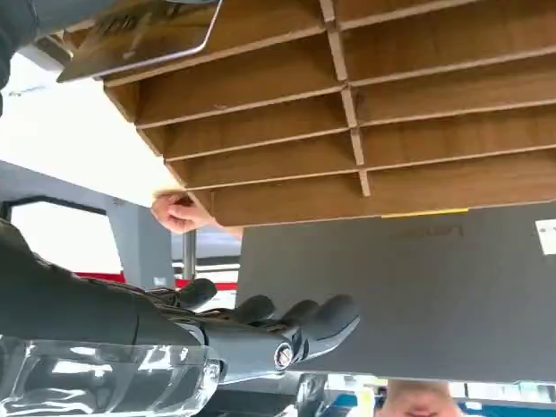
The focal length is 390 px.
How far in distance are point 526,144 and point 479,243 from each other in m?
0.158

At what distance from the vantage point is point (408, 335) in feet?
0.973

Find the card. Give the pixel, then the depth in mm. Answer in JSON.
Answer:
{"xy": [140, 33], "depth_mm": 120}

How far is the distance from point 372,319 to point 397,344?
0.026m

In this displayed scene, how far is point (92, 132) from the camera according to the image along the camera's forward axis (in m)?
0.405

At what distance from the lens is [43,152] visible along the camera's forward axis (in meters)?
0.450

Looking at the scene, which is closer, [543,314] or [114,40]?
[114,40]

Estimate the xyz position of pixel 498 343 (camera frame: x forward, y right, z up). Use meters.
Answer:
(0.272, 0.153, -0.094)

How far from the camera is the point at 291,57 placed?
0.161 m

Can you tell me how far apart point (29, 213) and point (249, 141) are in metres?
3.204

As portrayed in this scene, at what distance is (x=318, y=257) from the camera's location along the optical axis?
0.350 meters

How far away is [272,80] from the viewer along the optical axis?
0.161 meters

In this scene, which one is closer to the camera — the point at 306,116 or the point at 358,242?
the point at 306,116

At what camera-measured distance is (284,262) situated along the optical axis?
0.361 meters

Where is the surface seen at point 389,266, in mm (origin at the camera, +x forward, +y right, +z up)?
(323, 92, -48)

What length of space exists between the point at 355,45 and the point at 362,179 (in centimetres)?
6.5

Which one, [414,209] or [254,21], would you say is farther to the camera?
[414,209]

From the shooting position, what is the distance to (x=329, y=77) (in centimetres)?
15.2
